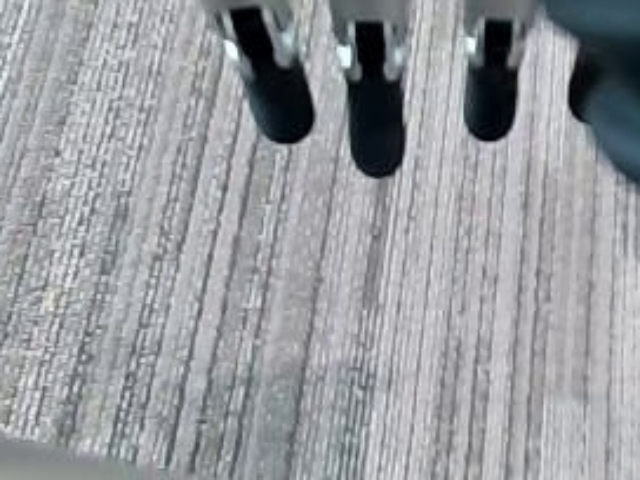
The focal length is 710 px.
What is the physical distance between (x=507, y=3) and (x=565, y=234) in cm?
30.8

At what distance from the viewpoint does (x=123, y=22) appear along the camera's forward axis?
43.7 cm

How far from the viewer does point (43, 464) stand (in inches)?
2.60

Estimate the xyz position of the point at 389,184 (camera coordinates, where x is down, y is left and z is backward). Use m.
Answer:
(-0.033, -0.042, -0.419)

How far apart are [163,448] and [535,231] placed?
24.1 centimetres

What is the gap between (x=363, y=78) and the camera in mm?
168

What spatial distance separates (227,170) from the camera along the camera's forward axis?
1.356 ft

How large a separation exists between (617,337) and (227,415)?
0.229 m

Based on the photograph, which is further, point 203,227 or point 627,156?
point 203,227

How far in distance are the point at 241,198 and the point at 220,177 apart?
0.017m

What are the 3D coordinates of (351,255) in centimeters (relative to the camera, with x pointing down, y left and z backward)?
(0.9, -1.9, -40.2)

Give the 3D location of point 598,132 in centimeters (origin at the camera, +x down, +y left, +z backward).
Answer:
(-0.9, -2.3, -5.7)

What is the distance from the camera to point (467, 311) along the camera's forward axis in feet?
1.304

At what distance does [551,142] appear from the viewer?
44.1cm

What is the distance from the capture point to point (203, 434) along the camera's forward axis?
14.36 inches

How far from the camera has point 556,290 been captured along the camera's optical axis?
40.7cm

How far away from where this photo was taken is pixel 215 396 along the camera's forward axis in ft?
1.218

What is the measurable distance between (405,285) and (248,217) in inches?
3.73

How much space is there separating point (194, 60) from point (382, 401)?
0.730 feet
